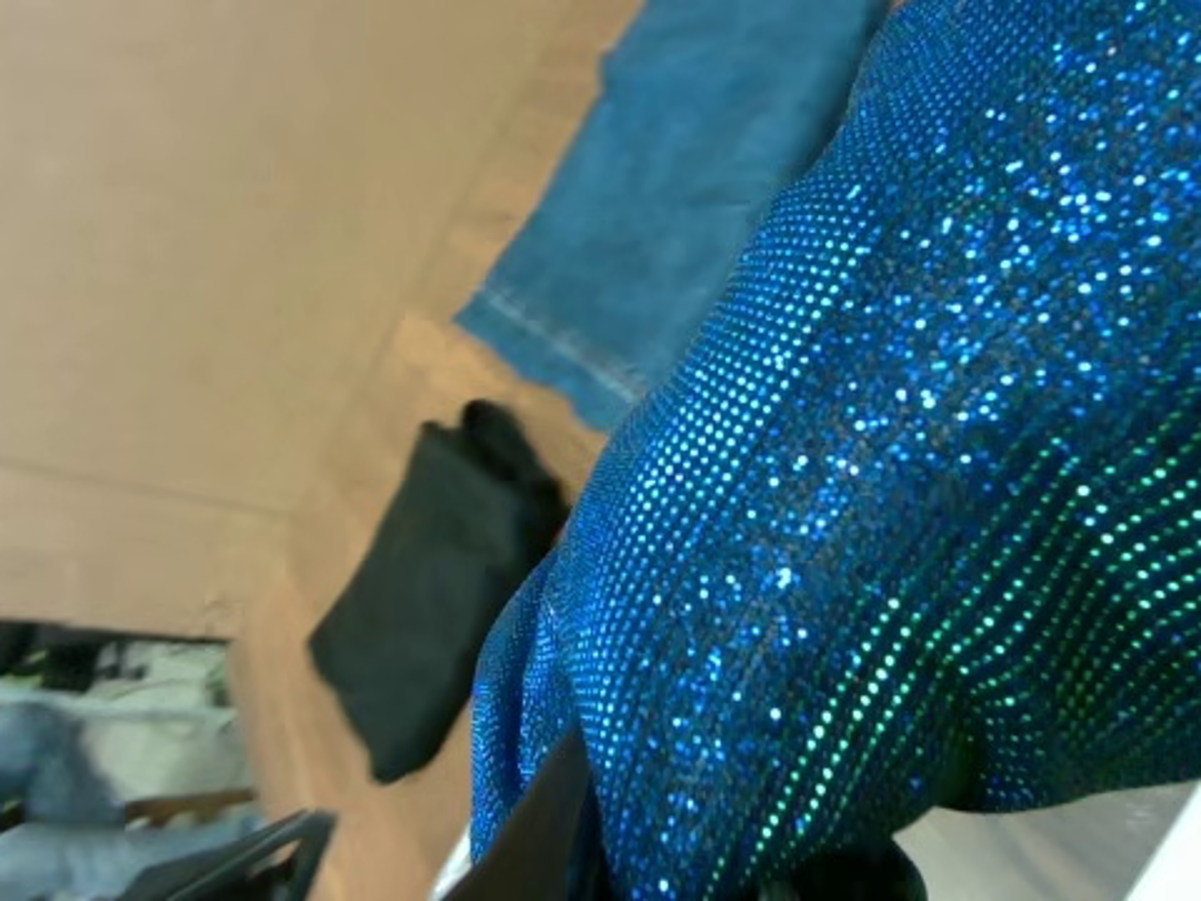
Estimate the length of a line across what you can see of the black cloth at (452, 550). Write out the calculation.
Real size ~ 23.6 cm
Edge pixels: (356, 732), (517, 429)
Size in pixels = sqrt((517 - 356)**2 + (732 - 429)**2) = 343 px
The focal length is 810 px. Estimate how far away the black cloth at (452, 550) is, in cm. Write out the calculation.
Distance = focal length * real size / size in pixels = 810 * 23.6 / 343 = 55.7 cm
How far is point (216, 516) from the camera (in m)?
0.815
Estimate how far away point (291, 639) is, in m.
0.756
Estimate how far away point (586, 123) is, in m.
0.609
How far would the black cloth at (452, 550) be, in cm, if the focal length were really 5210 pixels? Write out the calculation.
Distance = focal length * real size / size in pixels = 5210 * 23.6 / 343 = 358.5 cm
